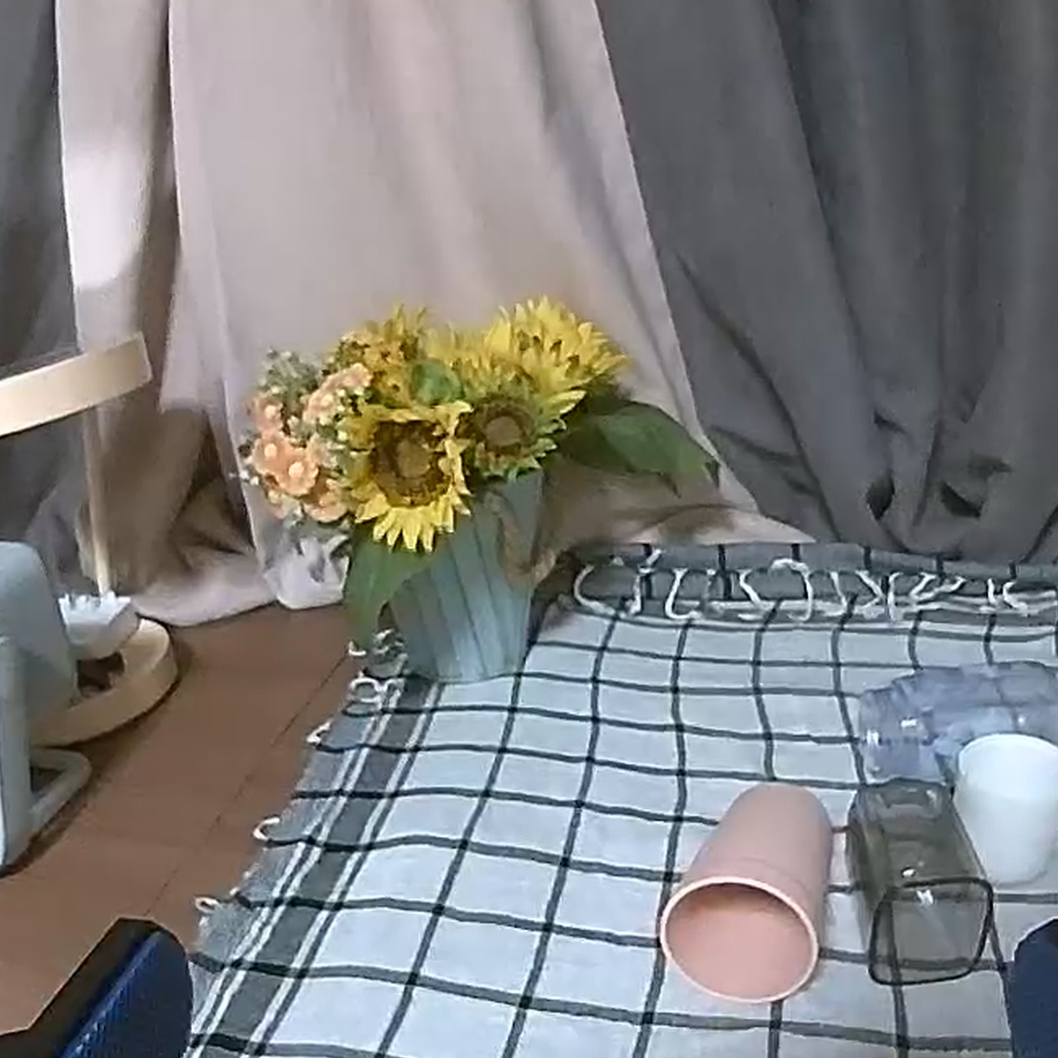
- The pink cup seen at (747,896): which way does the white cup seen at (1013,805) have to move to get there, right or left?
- left
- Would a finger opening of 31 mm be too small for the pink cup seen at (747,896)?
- yes
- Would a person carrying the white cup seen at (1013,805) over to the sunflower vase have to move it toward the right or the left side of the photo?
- left
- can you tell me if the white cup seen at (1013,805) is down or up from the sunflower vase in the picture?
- down
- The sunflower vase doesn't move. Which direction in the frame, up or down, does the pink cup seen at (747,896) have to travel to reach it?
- up
